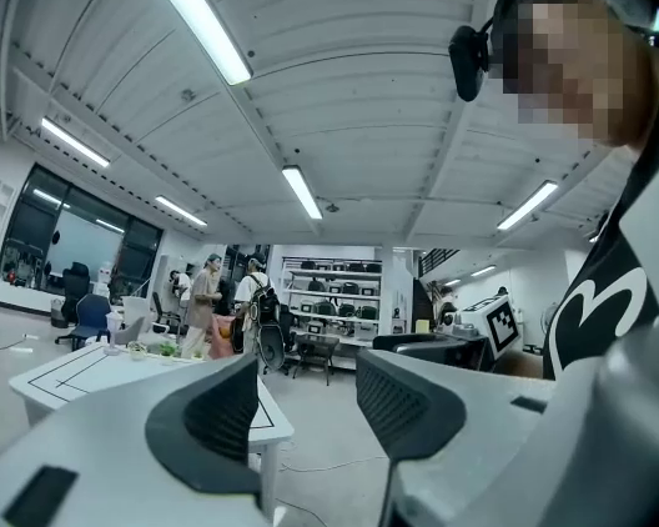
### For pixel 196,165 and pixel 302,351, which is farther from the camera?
pixel 302,351

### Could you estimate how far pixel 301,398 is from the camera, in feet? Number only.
6.9

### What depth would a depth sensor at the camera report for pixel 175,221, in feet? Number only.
13.7

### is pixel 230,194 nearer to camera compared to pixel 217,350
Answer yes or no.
No

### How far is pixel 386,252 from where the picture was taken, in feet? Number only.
13.3

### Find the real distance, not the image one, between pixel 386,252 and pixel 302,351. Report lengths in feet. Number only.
8.7

